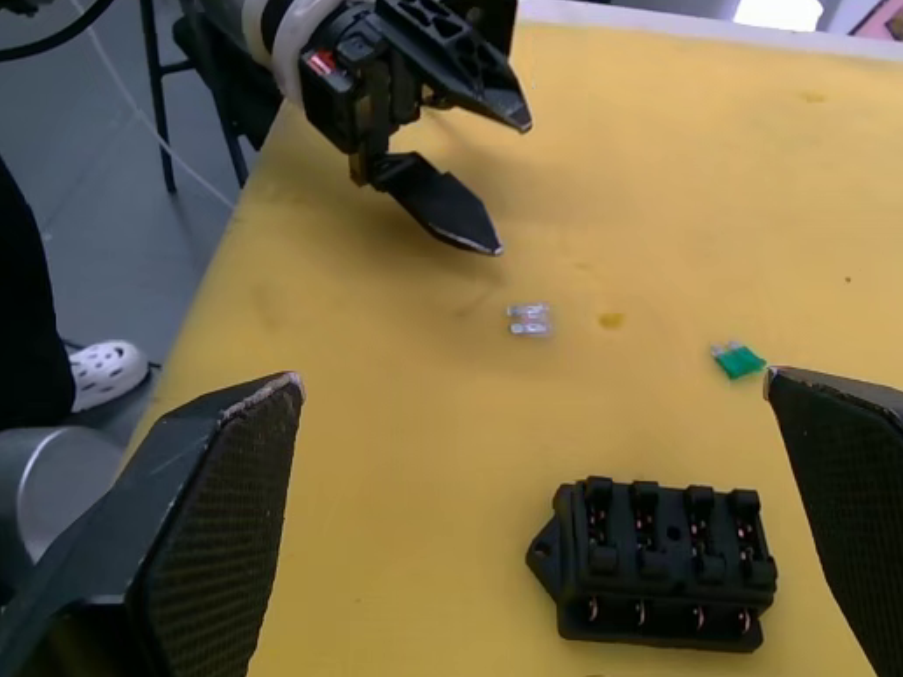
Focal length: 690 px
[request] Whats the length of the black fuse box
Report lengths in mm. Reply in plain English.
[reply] I make the black fuse box about 75 millimeters.
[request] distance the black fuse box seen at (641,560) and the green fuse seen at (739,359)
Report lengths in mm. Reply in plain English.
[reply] Looks like 128 millimeters.
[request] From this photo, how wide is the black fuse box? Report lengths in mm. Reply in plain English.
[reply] I'd estimate 48 millimeters.
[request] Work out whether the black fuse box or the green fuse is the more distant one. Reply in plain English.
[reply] It would be the green fuse.
